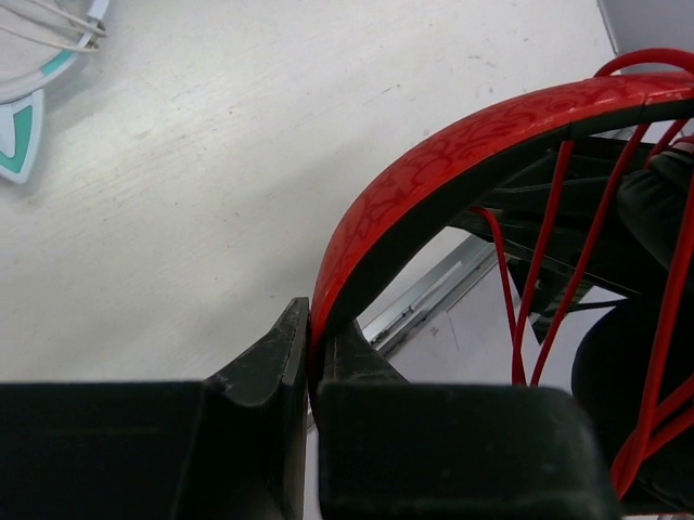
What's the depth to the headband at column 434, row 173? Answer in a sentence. The image puts the headband at column 434, row 173 at a depth of 0.09 m.
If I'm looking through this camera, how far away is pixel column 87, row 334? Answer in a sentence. The distance between the lens and pixel column 87, row 334 is 0.26 m.
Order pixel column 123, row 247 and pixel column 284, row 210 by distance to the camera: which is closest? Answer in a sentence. Of pixel column 123, row 247 and pixel column 284, row 210, the one in front from the camera's view is pixel column 123, row 247.
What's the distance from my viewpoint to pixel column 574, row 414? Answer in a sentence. Pixel column 574, row 414 is at a depth of 0.03 m.
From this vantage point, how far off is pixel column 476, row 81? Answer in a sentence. Pixel column 476, row 81 lies at roughly 0.42 m from the camera.
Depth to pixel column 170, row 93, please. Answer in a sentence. The image puts pixel column 170, row 93 at a depth of 0.28 m.
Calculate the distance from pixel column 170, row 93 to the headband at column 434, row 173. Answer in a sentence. Pixel column 170, row 93 and the headband at column 434, row 173 are 0.25 m apart.
